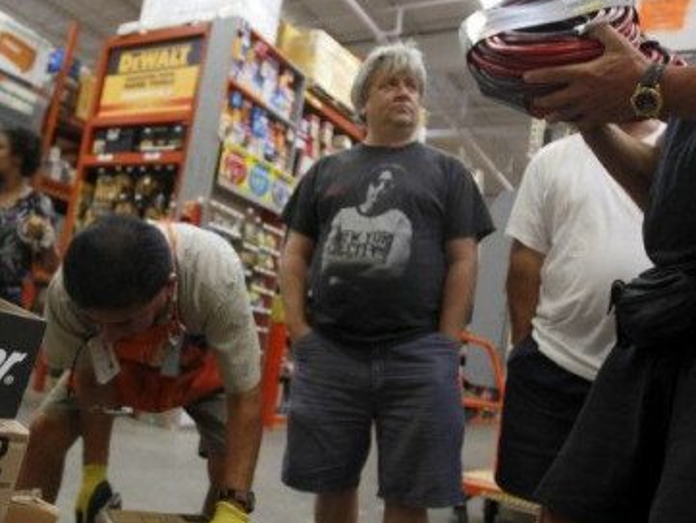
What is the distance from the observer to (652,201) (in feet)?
3.35

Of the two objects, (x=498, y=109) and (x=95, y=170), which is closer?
(x=95, y=170)

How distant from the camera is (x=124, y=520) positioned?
132 centimetres

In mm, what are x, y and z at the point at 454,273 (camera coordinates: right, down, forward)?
(259, 31, 1718)

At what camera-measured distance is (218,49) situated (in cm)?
464

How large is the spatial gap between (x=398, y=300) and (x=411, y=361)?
149mm

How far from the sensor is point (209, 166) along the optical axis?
449 centimetres

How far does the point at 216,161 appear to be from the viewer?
4.49m

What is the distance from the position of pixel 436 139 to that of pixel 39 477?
427 inches

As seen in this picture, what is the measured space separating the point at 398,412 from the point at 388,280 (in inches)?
12.2

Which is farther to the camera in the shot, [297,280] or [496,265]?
[496,265]

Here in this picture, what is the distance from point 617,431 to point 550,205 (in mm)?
858

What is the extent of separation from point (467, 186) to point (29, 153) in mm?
2026

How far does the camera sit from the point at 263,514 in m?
2.57

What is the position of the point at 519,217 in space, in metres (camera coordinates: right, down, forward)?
(0.43, -0.11, 1.77)

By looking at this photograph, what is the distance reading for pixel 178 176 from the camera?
4679 millimetres

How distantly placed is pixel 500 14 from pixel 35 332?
0.77 metres

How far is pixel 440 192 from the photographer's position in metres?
1.77

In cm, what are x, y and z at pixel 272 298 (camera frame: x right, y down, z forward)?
(-62, 30, 548)

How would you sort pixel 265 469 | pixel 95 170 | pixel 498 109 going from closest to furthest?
pixel 265 469 < pixel 95 170 < pixel 498 109

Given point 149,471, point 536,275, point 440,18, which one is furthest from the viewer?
point 440,18

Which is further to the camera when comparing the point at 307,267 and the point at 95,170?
the point at 95,170

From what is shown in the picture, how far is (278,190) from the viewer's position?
532 cm
